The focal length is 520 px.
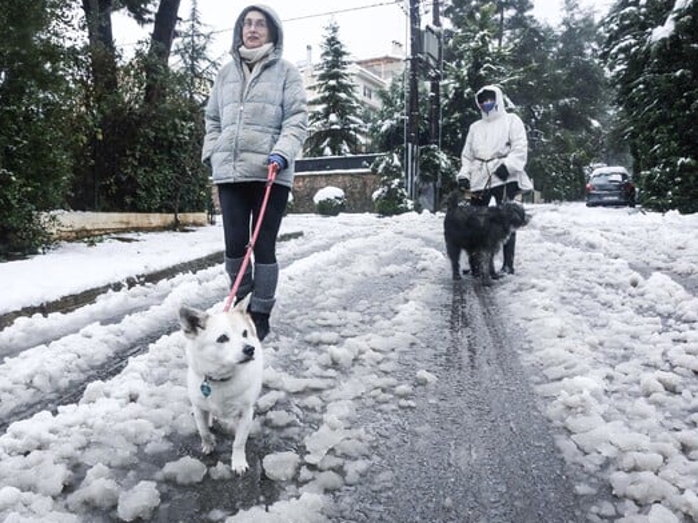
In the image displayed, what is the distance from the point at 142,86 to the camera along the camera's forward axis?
10662mm

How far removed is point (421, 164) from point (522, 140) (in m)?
15.4

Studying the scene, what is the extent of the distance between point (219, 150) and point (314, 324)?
1.73 metres

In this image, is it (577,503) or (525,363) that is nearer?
(577,503)

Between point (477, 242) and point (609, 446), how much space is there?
390 centimetres

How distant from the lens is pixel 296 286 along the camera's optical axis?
6105mm

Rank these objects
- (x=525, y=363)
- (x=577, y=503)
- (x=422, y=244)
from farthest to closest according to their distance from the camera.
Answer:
(x=422, y=244), (x=525, y=363), (x=577, y=503)

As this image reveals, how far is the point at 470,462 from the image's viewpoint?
2.37 metres

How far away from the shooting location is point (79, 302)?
17.0 feet

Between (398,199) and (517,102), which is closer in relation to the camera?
(398,199)

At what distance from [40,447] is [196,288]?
134 inches

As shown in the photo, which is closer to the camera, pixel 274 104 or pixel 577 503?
pixel 577 503

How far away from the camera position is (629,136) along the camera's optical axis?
802 inches

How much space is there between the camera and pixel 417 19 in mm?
20245

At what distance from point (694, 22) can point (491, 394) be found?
15.6 m

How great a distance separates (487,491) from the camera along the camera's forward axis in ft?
7.05

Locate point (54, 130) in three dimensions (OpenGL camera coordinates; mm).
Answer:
(-4144, 1846, -7299)

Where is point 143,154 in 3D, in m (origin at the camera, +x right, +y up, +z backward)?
(-4.30, 2.24, -10.87)

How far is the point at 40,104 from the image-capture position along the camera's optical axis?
720 centimetres

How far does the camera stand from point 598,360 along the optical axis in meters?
3.50

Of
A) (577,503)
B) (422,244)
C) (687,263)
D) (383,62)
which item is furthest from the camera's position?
(383,62)

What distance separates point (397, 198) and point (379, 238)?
9.35m

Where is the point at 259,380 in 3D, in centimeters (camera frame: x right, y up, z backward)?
(-43, -58, -253)
